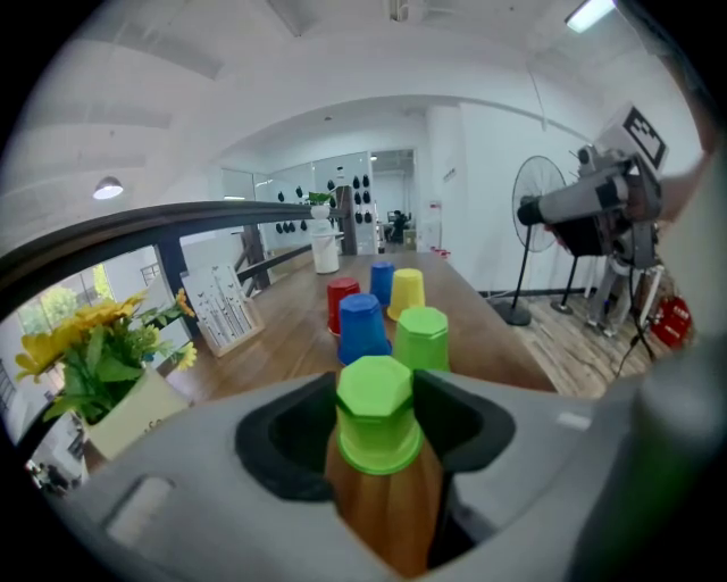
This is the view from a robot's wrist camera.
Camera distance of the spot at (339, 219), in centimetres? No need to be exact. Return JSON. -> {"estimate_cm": 153}
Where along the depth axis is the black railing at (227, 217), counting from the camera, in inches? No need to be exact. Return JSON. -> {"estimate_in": 15}
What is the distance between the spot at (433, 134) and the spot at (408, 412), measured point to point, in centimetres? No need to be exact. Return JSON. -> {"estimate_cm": 345}
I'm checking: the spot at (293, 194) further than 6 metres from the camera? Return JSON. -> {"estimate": false}
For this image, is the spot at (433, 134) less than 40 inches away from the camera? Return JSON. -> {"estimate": false}
